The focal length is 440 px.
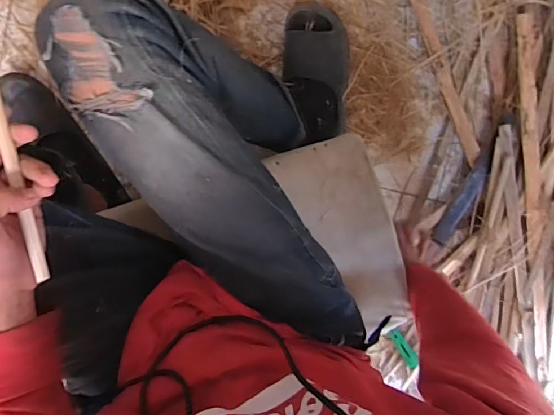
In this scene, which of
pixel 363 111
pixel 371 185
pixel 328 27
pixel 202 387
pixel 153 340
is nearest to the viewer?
pixel 202 387

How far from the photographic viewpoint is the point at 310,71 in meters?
0.80

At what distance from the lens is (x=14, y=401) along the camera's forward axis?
1.272 ft

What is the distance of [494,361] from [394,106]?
0.54 meters

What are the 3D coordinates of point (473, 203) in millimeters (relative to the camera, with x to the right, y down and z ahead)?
(393, -8, 886)

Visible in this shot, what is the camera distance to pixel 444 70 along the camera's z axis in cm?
86.1

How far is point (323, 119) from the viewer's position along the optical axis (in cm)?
81.3

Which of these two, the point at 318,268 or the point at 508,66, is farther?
the point at 508,66

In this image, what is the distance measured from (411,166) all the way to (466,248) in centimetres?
19.5

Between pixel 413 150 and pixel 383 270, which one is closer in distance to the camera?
pixel 383 270

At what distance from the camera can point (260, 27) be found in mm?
859

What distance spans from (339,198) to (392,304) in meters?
0.20

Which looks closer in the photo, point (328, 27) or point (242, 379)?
point (242, 379)

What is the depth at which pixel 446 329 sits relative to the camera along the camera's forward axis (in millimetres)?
593

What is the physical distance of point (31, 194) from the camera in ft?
1.18

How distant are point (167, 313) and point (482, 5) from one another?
0.81 metres

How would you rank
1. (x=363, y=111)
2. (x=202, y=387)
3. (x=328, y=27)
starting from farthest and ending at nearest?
(x=363, y=111) → (x=328, y=27) → (x=202, y=387)

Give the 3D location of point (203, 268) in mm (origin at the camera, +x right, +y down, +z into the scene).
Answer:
(-87, 72, 520)

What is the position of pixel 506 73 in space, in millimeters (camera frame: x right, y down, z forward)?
(461, -270, 887)

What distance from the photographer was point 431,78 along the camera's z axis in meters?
0.88

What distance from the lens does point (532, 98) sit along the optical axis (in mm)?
799

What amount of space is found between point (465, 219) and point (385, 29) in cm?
41.4

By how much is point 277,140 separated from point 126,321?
0.34 meters
